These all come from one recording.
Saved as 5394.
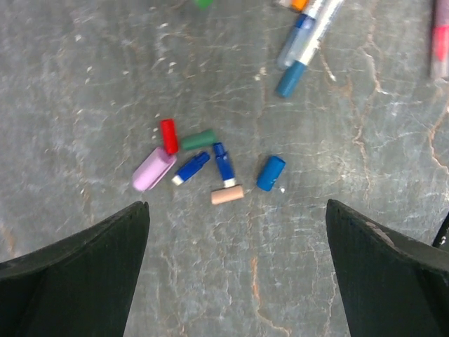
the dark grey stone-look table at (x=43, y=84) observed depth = 28.3 centimeters
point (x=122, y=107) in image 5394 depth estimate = 28.2 centimeters
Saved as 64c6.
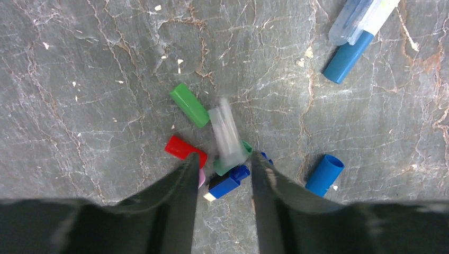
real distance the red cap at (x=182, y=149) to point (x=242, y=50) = 7.9 centimeters
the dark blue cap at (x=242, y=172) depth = 16.9 centimeters
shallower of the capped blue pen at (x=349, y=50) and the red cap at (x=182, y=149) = The capped blue pen
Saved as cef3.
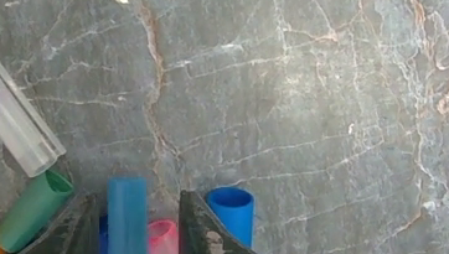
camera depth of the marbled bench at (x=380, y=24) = 16.5 centimeters
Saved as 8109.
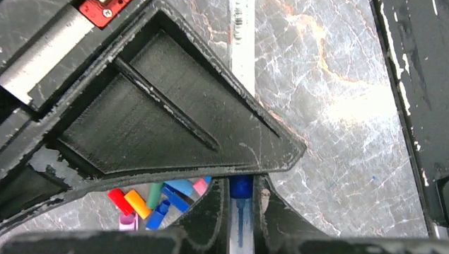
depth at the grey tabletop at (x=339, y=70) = 25.6 centimeters
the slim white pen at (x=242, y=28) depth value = 13.4 centimeters
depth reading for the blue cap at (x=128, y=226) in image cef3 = 16.5 centimeters
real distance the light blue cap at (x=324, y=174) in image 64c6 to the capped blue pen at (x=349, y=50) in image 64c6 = 8.5 centimeters
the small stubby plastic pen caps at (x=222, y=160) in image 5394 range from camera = 27.4 centimeters
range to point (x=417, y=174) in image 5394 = 27.1 centimeters
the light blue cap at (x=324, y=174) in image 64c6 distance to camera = 16.2 centimeters
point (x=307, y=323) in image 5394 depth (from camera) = 33.4 centimeters
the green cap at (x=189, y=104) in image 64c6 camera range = 14.7 centimeters
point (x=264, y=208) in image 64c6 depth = 9.1 centimeters
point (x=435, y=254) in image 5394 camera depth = 8.1 centimeters
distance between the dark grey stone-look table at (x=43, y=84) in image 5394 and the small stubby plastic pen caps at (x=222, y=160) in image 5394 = 17.7 centimeters
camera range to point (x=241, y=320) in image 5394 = 34.2 centimeters
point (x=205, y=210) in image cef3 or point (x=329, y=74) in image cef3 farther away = Point (x=329, y=74) in image cef3
